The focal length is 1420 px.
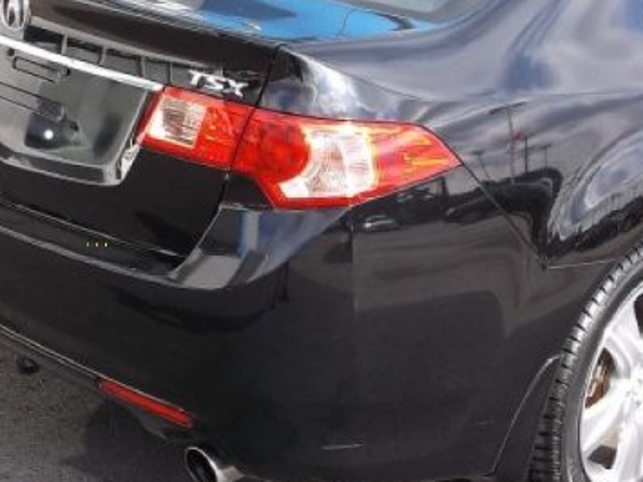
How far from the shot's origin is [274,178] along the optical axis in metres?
2.70

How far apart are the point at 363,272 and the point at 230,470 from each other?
1.63 feet

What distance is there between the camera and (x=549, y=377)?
308cm

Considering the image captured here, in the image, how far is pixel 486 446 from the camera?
10.00 ft

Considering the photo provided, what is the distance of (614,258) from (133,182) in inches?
41.9

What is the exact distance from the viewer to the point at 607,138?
309cm

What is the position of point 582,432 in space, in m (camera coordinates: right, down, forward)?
(0.60, 0.44, 3.27)

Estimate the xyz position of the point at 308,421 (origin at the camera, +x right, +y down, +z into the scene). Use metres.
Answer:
(-0.02, 0.35, 2.81)

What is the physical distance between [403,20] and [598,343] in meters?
0.85

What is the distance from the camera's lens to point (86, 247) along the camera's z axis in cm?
295

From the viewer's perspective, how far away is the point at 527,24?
3.05 meters

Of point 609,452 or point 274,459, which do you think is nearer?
point 274,459

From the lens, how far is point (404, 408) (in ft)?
9.44

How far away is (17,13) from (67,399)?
121 centimetres

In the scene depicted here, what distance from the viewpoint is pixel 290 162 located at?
8.84 ft

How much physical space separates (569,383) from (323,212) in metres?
0.77

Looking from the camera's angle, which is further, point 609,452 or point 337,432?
point 609,452

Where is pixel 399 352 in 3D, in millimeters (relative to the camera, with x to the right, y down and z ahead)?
(154, 219, 2821)

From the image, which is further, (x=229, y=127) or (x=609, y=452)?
(x=609, y=452)

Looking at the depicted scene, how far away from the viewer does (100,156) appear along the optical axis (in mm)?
2919

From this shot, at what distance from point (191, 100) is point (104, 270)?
1.29 ft
